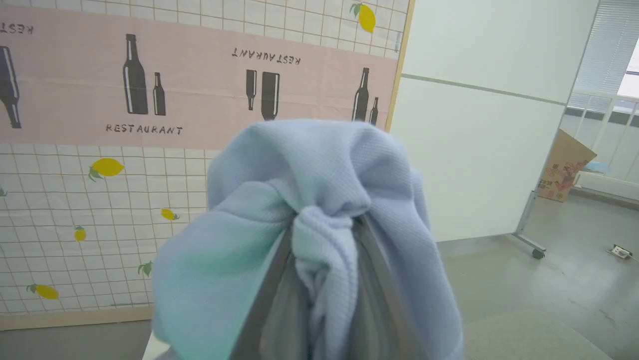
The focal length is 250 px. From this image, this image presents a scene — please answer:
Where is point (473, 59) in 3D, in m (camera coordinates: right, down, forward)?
(0.646, -0.466, 1.004)

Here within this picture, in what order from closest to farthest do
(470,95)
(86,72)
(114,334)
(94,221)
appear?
1. (86,72)
2. (94,221)
3. (114,334)
4. (470,95)

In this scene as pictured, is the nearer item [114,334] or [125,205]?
[125,205]

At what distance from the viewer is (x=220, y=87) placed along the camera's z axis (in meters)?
0.654

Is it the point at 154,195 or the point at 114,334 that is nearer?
the point at 154,195

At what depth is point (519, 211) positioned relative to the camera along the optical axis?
140.0 centimetres

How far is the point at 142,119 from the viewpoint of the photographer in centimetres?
61.9

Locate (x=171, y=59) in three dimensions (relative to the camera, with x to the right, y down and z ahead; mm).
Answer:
(-371, -279, 598)

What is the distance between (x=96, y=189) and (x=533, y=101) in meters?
1.785

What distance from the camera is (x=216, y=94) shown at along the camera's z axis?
0.657 meters

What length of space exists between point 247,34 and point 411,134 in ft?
2.413

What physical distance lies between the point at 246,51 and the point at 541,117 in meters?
1.451

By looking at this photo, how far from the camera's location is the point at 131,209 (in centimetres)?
68.5

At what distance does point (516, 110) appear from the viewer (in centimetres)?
113.7

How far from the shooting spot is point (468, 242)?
4.439ft

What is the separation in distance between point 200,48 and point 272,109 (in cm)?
23.7

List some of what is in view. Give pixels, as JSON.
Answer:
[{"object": "light blue soft-knit polo shirt", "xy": [310, 165]}]

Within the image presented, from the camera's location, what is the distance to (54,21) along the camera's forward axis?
493mm
